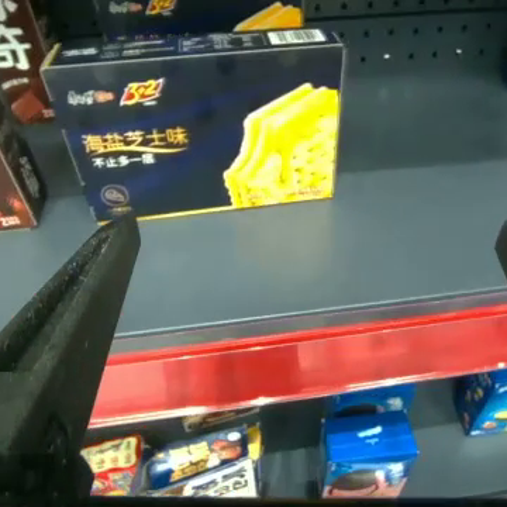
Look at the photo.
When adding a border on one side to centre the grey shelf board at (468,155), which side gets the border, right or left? Right.
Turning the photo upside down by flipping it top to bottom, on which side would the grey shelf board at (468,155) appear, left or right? Right.
